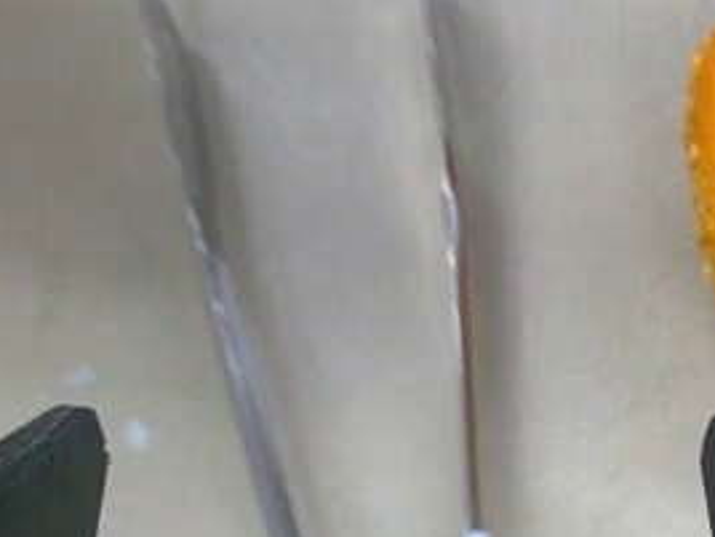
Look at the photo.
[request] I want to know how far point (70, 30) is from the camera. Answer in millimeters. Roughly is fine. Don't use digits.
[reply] three hundred twenty-four millimetres
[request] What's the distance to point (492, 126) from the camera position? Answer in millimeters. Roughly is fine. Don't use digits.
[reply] two hundred ninety-nine millimetres
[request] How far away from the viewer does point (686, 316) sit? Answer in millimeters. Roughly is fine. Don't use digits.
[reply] two hundred eighty-one millimetres
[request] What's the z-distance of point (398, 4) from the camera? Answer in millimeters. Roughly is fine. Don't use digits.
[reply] three hundred ten millimetres
